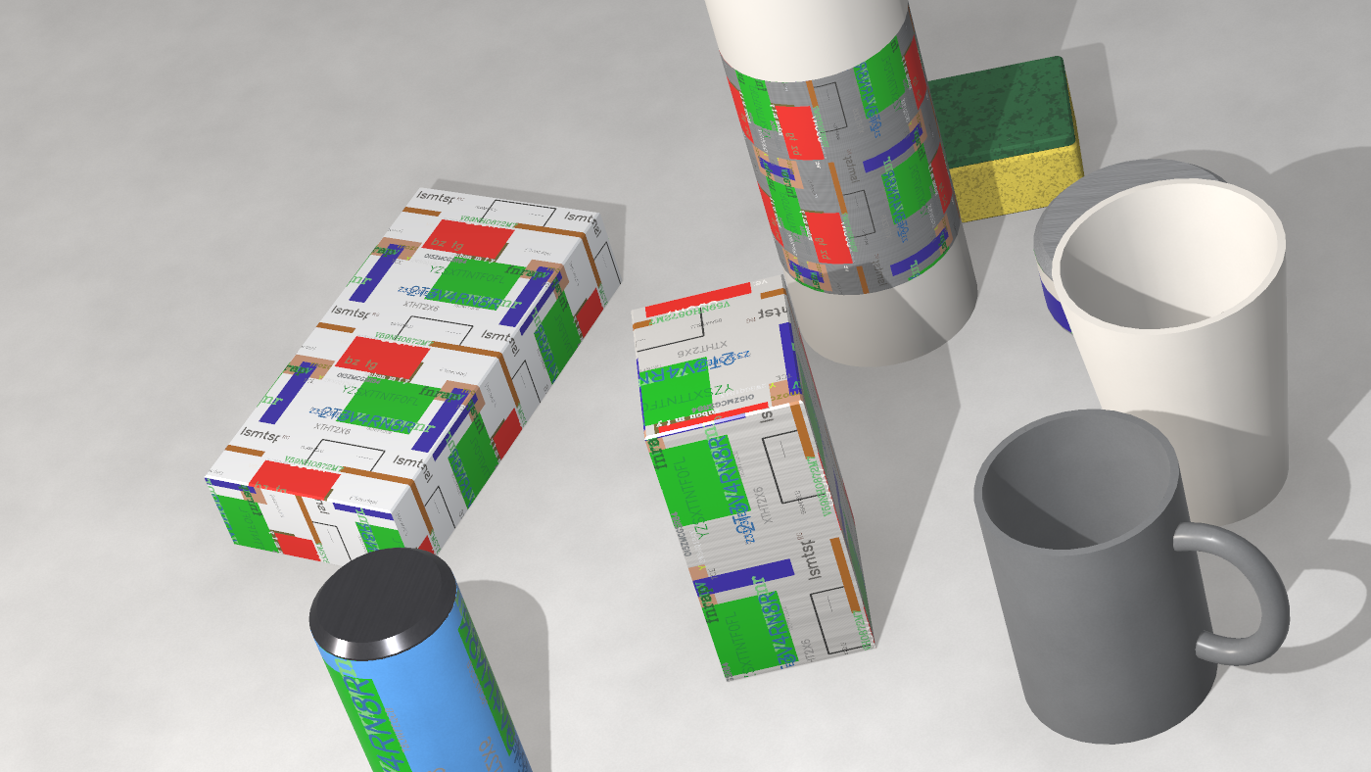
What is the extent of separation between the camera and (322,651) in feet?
4.075

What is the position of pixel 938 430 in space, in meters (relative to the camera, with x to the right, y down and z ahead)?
(0.101, 0.018, 1.438)

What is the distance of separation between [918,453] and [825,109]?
146 mm

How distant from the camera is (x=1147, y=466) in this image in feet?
4.214

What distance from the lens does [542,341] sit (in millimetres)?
1501

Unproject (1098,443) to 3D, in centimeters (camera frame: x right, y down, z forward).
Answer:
(14.8, 2.1, 128.9)

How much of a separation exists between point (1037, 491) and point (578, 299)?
0.290 m

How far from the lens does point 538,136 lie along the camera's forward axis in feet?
5.396

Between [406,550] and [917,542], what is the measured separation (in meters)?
0.231

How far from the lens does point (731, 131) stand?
5.292 ft

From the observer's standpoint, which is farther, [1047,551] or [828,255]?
[828,255]

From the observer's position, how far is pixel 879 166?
1408mm

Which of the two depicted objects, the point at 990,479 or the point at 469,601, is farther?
the point at 469,601

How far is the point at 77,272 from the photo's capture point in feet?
5.419

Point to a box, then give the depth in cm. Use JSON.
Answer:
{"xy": [751, 477], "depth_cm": 129.6}

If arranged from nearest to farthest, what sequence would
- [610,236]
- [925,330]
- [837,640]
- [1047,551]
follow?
[1047,551]
[837,640]
[925,330]
[610,236]

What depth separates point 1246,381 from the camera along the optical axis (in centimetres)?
131.0

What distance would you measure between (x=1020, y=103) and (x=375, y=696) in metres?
0.435
